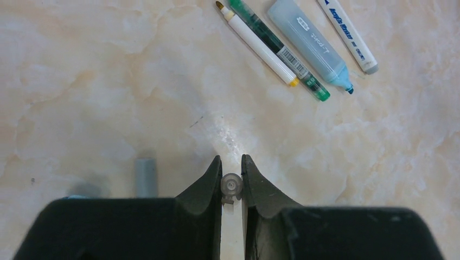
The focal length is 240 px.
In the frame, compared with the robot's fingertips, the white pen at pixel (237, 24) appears higher.
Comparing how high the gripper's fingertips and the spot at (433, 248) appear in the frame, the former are higher.
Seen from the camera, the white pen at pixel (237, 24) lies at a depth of 176 mm.
